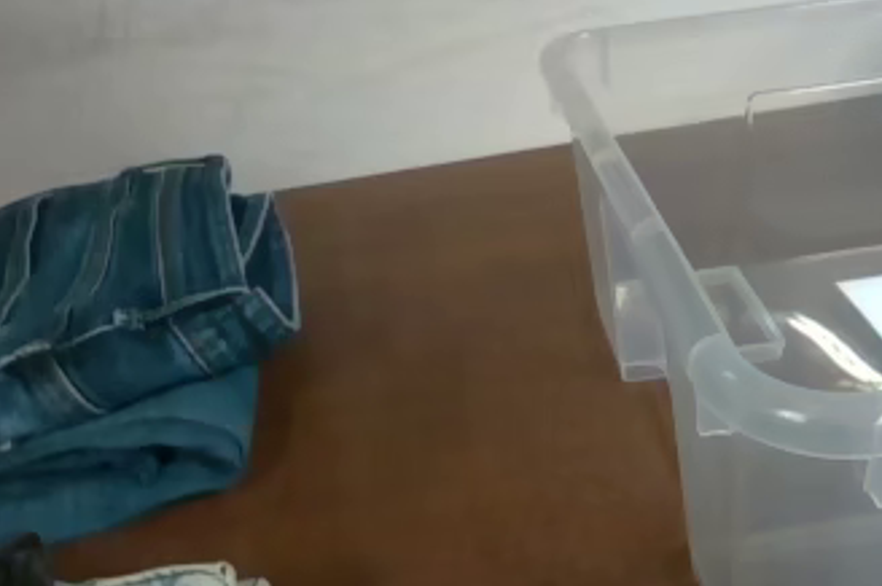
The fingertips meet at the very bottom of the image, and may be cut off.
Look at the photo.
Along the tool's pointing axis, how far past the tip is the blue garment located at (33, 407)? 21.1 cm forward.
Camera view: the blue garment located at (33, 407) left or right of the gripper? Left.
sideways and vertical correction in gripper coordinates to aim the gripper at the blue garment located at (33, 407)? 17.8 cm left, 12.8 cm down.
